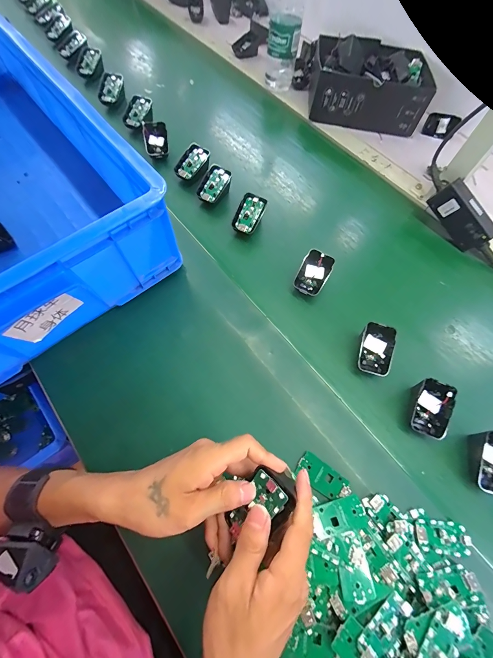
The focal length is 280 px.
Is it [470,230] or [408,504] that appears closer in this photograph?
[408,504]

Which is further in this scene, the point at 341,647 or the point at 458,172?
the point at 458,172

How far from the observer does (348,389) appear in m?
0.398

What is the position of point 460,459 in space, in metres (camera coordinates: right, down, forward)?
(0.276, 0.168, 0.367)

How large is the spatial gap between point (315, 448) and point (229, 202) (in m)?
0.439

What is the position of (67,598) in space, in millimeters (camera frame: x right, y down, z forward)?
(-202, 304, 321)

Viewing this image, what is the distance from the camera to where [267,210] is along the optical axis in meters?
0.527

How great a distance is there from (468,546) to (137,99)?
90.4 cm

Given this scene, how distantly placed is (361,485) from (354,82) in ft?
2.411

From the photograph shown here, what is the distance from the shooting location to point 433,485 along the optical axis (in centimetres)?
34.9

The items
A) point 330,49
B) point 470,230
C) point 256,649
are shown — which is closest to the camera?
point 256,649

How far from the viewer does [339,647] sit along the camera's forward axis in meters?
0.268

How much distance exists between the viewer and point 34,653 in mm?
285

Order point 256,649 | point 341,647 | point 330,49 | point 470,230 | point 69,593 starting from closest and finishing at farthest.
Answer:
point 256,649, point 341,647, point 69,593, point 470,230, point 330,49

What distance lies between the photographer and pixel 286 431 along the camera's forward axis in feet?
1.187

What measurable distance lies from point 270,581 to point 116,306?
0.362 meters

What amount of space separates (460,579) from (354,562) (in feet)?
0.378

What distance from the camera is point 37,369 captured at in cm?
38.3

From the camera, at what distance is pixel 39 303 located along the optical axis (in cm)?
30.1

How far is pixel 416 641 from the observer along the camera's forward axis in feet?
0.865

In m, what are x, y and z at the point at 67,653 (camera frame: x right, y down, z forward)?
(-0.183, 0.331, 0.290)

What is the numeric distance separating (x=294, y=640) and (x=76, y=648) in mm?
224
